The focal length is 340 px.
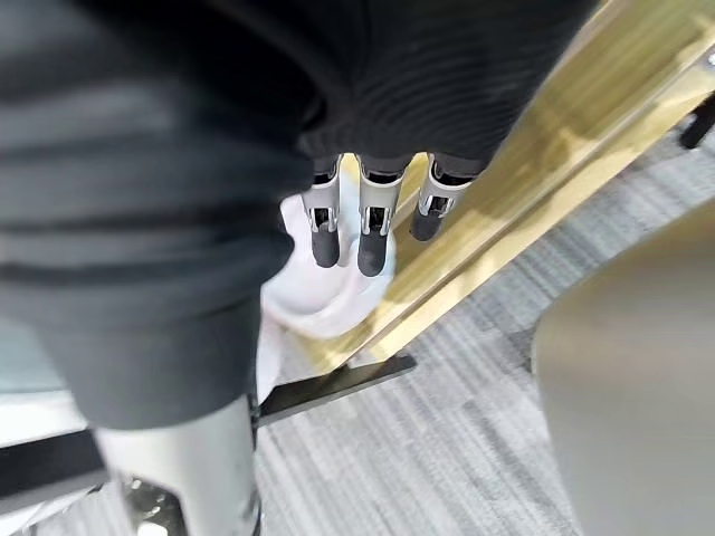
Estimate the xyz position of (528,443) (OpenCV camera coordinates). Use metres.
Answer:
(0.295, 0.264, 0.544)

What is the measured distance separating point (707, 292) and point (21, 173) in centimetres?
17.5

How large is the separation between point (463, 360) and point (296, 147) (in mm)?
609

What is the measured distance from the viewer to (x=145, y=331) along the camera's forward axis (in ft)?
0.16

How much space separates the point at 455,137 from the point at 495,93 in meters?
0.01

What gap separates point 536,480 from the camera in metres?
0.54

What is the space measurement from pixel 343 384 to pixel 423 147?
0.35m

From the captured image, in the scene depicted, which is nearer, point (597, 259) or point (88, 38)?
point (88, 38)

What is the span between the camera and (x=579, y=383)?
0.453 ft

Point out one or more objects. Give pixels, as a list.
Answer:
- pale slipper (334, 297)

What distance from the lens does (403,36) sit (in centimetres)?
5.0

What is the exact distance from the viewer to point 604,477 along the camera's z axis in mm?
124

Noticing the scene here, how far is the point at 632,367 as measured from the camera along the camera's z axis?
12.3 centimetres

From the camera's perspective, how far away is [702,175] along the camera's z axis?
46.5cm

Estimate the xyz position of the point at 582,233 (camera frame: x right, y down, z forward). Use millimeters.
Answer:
(374, -76, 531)

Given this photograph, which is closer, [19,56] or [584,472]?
[19,56]

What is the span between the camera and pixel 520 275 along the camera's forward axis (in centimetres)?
57.0

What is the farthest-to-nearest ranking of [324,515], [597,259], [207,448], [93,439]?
[324,515], [597,259], [93,439], [207,448]
